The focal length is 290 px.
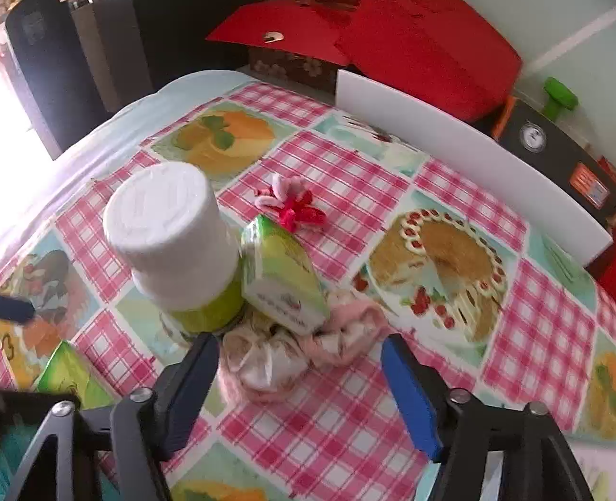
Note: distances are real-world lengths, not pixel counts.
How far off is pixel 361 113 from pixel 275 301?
0.308m

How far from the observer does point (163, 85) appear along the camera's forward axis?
484 millimetres

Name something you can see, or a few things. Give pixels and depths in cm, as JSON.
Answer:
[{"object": "cream scrunchie", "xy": [264, 364], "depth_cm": 15.1}, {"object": "white board", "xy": [459, 155], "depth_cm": 29.6}, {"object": "leaning green tissue pack", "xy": [283, 278], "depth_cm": 13.8}, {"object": "white-capped bottle", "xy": [169, 227], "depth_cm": 10.0}, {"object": "checked tablecloth", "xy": [331, 428], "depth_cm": 14.9}, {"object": "pink scrunchie", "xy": [347, 333], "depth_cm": 16.3}]

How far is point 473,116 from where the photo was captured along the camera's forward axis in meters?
0.267

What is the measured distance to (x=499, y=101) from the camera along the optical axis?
24.2 cm

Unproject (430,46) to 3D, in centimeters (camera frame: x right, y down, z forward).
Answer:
(13.8, -22.5, 24.6)

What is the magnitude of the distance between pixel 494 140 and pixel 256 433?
1.147ft

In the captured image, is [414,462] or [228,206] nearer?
[414,462]

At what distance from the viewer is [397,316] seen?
0.624 feet

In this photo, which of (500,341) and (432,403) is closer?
(432,403)

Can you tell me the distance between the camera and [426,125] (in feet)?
0.997

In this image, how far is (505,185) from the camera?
276mm

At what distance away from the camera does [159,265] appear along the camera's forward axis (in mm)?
103

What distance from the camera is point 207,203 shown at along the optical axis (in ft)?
0.354

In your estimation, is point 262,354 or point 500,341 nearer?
point 262,354

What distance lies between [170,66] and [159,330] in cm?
54.4

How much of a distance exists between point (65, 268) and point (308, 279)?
0.214 m

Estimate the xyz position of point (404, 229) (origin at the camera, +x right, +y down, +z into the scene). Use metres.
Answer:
(0.078, -0.017, 0.228)
